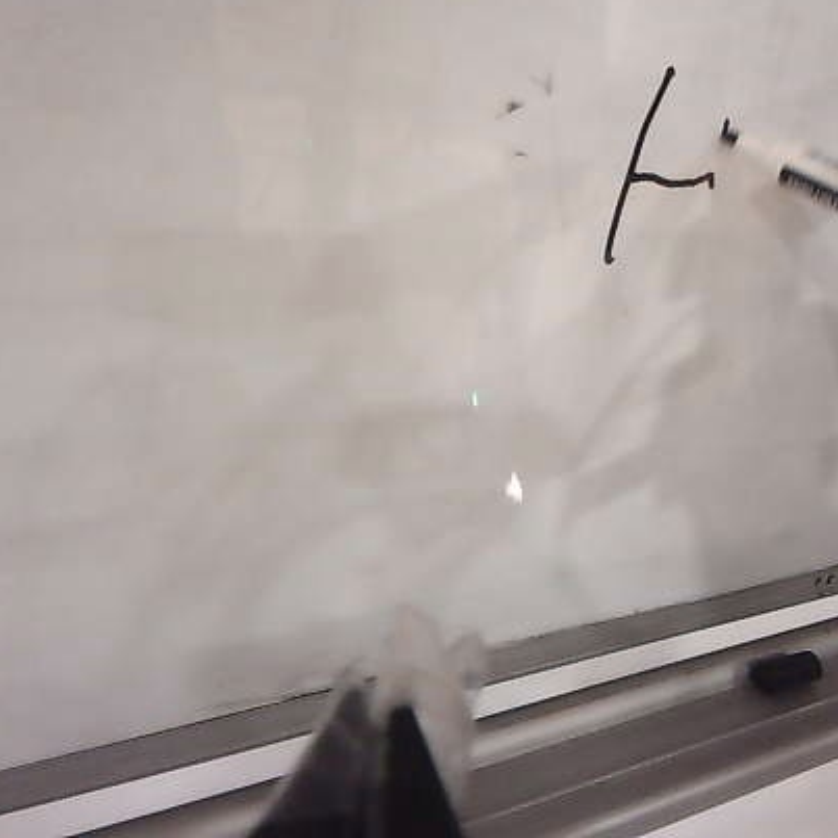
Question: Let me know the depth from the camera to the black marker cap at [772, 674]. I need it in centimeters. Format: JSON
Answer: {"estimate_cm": 46.9}

